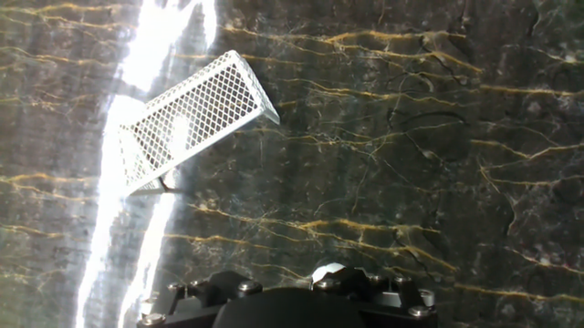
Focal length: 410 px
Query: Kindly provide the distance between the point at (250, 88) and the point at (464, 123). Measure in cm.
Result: 16.0 centimetres
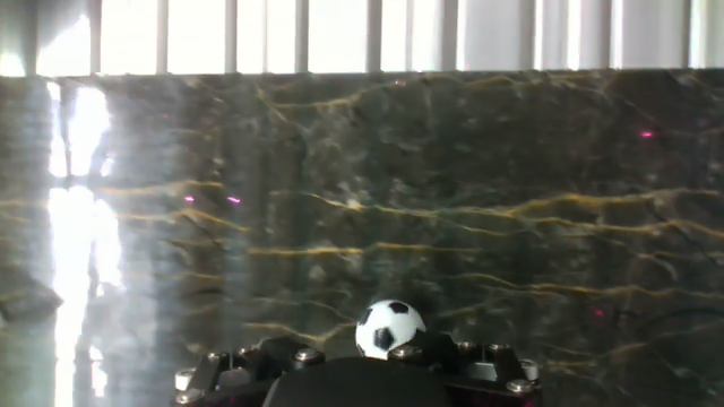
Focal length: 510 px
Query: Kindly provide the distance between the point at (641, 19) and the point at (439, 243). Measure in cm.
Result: 15.4 centimetres
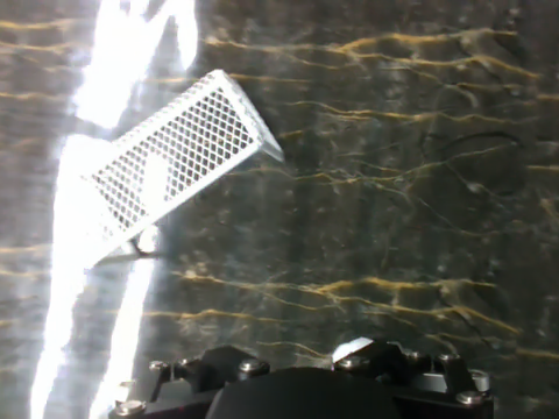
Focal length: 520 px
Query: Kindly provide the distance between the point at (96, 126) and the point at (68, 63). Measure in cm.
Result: 4.6 centimetres
